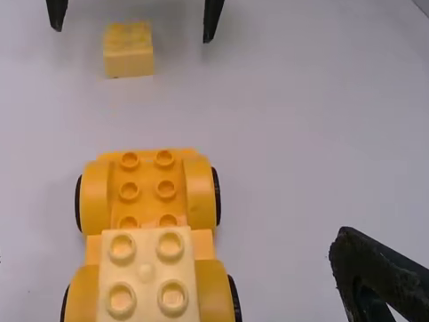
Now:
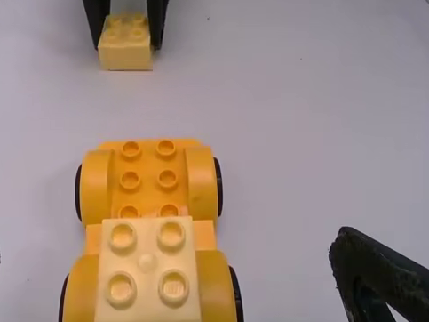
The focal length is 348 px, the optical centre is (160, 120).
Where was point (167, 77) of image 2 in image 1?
[165, 87]
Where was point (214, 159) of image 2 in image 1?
[212, 169]
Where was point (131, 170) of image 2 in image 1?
[130, 180]
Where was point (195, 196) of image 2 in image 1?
[194, 205]
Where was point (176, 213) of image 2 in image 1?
[175, 222]
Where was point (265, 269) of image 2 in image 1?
[264, 278]
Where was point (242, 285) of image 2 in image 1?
[240, 294]
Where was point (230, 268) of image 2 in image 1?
[229, 277]
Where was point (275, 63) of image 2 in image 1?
[272, 72]
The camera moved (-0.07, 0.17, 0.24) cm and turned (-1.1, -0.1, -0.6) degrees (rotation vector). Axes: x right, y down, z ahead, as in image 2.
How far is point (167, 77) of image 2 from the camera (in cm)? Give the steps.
Match in image 1: (165, 87)
Lens distortion: small
With the camera's turn undone = (165, 87) rotated by (1.1, 0.1, 0.6) degrees = (166, 80)
Parallax in y = 80 - 77 = 3 px, too small to triangulate
Depth ≈ 22.3 cm
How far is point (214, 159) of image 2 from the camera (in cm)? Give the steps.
Match in image 1: (212, 169)
Lens distortion: small
With the camera's turn undone = (212, 169) rotated by (1.1, 0.1, 0.6) degrees = (212, 163)
Parallax in y = 163 - 159 = 4 px, too small to triangulate
Depth ≈ 15.3 cm
